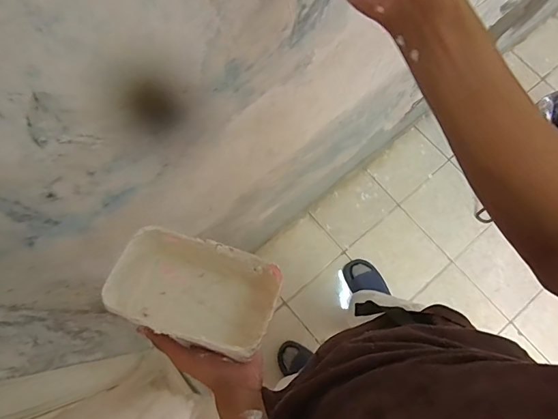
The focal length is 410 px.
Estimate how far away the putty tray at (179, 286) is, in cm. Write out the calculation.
Edges: (116, 263), (271, 317)
Actual span ~ 19.8 cm
Span in the image = sqrt((271 - 116)**2 + (317 - 263)**2) = 164 px
Distance from the camera = focal length * actual span / span in the image = 410 * 19.8 / 164 = 49.5 cm
